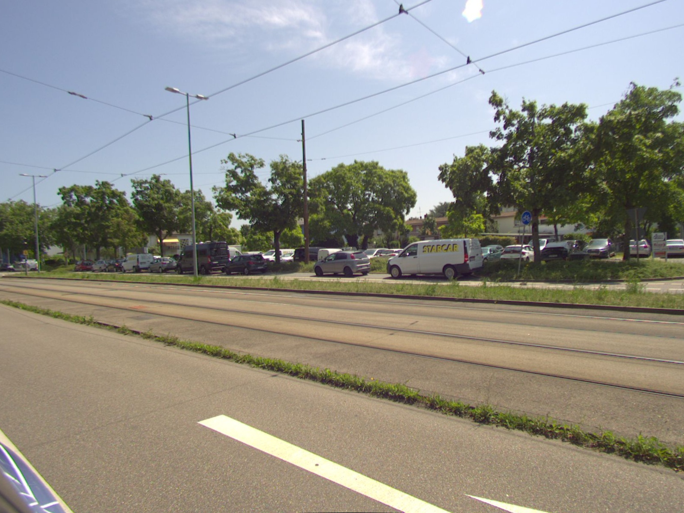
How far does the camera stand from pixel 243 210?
110 feet

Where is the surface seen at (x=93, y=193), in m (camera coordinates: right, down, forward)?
(-33.53, -8.28, 58.46)

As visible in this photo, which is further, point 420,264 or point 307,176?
point 307,176

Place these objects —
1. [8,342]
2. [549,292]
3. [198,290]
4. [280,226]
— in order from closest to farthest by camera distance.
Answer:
[8,342]
[549,292]
[198,290]
[280,226]

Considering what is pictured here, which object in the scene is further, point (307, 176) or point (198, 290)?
point (307, 176)

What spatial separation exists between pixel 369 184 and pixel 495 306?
2074 inches

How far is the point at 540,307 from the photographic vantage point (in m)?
9.30

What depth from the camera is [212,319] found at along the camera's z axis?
9672mm

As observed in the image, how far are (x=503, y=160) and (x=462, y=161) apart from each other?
14.0ft

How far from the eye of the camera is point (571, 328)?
275 inches

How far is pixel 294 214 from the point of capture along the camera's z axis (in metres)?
35.3

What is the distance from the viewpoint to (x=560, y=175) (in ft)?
66.6

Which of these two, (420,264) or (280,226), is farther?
(280,226)

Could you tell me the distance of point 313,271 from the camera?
88.1 feet

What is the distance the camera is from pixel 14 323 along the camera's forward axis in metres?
10.5

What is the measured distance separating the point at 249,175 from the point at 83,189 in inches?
1534

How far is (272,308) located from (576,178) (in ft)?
55.0

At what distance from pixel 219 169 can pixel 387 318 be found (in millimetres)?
28697

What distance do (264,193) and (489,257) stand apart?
17670 millimetres

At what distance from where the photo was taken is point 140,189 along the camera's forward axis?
4624cm

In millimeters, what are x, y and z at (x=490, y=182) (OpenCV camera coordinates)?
(7935, -3833, 22487)

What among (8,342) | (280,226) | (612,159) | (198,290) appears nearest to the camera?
(8,342)

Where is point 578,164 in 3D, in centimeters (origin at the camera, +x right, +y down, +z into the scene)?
(1086, -408, 1925)
